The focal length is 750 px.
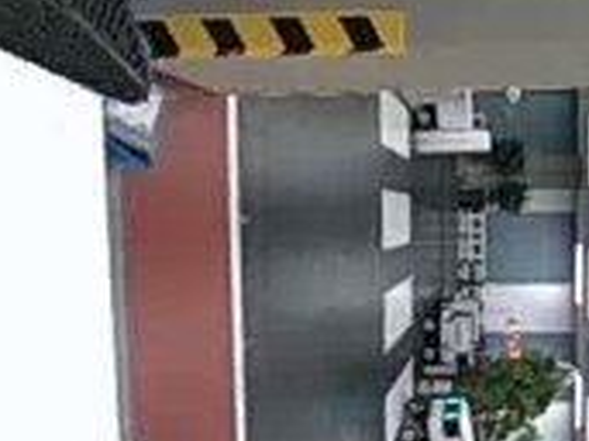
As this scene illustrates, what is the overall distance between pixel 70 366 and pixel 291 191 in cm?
356.1

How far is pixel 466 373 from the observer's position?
9.076 meters

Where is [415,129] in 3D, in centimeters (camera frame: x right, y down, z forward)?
(150.4, -112.4, 919.8)

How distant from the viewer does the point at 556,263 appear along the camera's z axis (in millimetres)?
11878

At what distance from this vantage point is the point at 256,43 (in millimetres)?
2148

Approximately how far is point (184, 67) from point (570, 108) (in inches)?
419.95

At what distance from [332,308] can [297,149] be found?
3.829ft

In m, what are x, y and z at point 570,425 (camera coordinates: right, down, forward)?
(4.354, 3.255, 11.120)

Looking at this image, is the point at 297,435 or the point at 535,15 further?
the point at 297,435

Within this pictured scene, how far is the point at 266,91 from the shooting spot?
280.7 cm

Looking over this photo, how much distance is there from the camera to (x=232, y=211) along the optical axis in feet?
10.404

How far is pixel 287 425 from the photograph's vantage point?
12.600ft

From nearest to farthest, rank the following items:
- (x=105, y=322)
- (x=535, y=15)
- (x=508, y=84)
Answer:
(x=105, y=322), (x=535, y=15), (x=508, y=84)

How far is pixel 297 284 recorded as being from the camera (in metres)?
4.080

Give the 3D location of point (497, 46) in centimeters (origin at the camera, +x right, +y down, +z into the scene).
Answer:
(55.9, -47.9, 201.9)

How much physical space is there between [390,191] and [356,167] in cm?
163.3

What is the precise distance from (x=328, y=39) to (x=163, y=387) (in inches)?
49.86

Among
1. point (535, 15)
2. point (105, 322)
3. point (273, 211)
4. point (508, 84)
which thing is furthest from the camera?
point (273, 211)

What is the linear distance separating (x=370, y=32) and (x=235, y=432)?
1.845 metres

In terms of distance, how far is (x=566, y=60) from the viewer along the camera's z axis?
215.4 cm

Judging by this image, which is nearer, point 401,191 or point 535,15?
point 535,15

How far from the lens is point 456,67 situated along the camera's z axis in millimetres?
2294

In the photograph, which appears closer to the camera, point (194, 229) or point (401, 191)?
point (194, 229)
